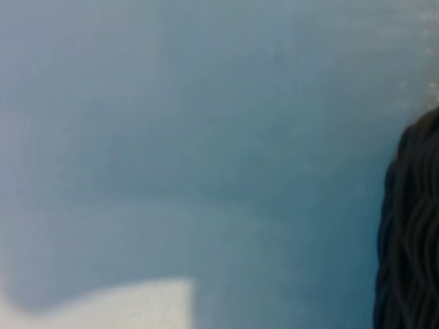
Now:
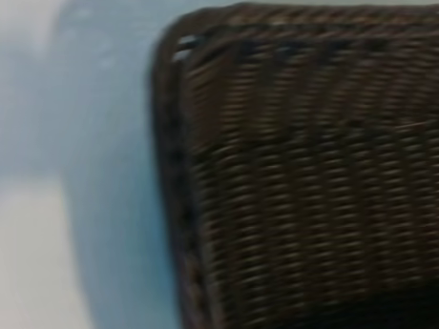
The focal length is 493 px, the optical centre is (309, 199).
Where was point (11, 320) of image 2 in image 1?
out of view
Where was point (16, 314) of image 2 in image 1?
out of view
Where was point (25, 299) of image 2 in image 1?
out of view
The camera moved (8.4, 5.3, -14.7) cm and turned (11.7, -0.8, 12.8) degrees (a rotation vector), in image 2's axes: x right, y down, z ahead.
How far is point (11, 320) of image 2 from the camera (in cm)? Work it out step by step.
Match in image 1: out of view, so can't triangulate
Depth by eye ≈ 21.3 cm
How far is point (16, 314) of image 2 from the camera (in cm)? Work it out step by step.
Match in image 1: out of view, so can't triangulate
Depth by eye ≈ 21.4 cm
